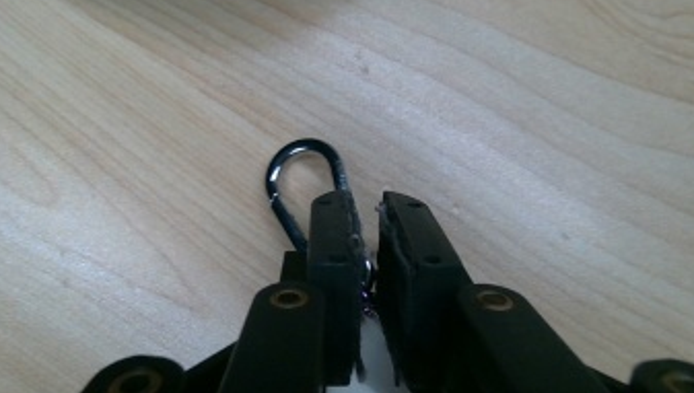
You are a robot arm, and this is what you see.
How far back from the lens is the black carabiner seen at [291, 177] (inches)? Roughly 4.9 inches from the viewpoint.
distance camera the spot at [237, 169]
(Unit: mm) The depth is 122 millimeters.
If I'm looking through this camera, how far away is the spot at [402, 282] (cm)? That's 8.0 centimeters.
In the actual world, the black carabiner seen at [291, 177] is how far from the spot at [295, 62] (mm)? It comes to 33 millimeters.
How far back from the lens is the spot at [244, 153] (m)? The depth is 0.123 meters.
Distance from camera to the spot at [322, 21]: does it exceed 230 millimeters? No.
